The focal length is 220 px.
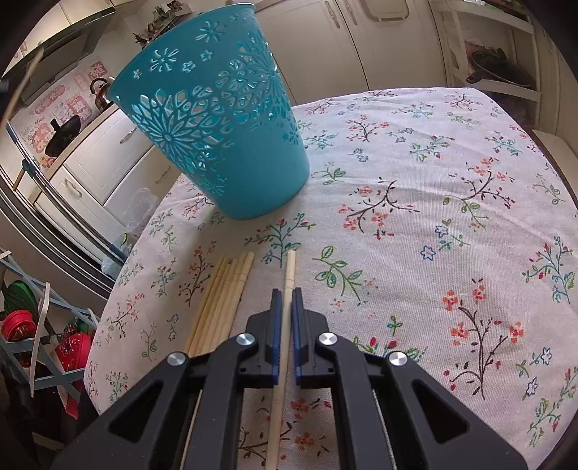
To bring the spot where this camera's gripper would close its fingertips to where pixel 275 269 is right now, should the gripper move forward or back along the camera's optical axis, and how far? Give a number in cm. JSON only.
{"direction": "forward", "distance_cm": 2.1}

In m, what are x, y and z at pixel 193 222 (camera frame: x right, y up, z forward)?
(-0.106, 0.022, 0.231)

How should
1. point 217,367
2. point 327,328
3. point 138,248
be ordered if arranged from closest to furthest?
point 217,367
point 327,328
point 138,248

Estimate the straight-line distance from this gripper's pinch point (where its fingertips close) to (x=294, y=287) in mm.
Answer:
10

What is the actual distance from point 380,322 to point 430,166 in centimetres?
12.9

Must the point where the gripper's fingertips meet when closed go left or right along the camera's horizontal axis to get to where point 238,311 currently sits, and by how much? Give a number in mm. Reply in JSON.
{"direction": "left", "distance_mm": 34}

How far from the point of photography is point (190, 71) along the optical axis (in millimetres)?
86

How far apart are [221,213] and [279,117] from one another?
0.117 meters

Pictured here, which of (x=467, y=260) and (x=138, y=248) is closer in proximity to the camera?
(x=467, y=260)

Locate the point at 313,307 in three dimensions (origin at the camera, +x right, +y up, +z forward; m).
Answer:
(0.014, -0.037, 0.122)

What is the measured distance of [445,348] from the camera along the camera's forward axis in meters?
0.077

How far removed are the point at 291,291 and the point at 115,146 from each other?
1271 mm

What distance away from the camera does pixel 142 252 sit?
0.245 m

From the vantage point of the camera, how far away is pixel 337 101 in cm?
27.5

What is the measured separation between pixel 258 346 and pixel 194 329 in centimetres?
9.2

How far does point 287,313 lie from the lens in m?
0.119

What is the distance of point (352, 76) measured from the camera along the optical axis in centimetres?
74.3

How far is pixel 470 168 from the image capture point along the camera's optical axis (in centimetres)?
12.5

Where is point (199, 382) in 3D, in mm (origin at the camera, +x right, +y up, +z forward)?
(-30, -48, 60)

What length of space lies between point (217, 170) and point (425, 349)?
0.168 metres

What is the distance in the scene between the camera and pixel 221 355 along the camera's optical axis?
67 millimetres

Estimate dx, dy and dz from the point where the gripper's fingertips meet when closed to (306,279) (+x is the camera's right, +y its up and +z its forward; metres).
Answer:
(0.009, 0.013, 0.006)

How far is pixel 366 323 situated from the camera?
10.5 cm

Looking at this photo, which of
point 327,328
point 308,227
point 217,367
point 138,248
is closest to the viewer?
point 217,367

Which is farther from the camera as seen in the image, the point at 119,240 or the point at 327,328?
the point at 119,240

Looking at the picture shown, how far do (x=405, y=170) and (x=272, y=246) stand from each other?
4.79 inches

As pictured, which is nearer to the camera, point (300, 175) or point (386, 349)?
point (386, 349)
